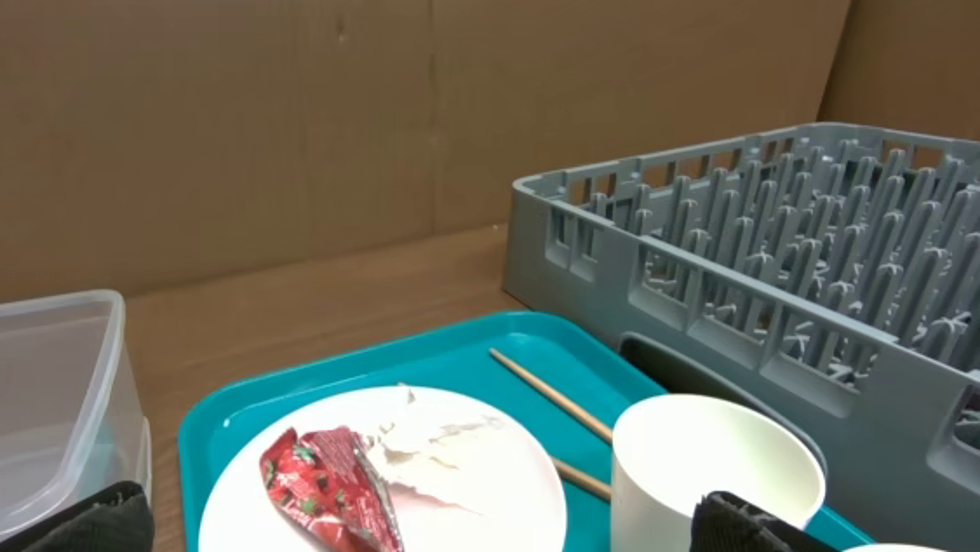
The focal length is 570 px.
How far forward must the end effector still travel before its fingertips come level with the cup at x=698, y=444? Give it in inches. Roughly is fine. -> The cup at x=698, y=444 is 5 inches ahead.
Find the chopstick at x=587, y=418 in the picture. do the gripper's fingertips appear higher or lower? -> The gripper's fingertips are lower in the picture.
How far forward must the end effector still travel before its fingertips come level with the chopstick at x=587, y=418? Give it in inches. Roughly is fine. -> The chopstick at x=587, y=418 is 9 inches ahead.
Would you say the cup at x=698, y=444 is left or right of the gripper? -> Confirmed: right.
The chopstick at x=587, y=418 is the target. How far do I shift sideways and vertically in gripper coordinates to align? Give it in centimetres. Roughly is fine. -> Aligning the claw with the chopstick at x=587, y=418 in the end effector's frame takes 11 centimetres to the right and 15 centimetres down.
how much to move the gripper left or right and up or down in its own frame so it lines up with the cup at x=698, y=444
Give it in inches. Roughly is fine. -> The sideways and vertical offset from the gripper's axis to the cup at x=698, y=444 is 5 inches to the right and 4 inches down.
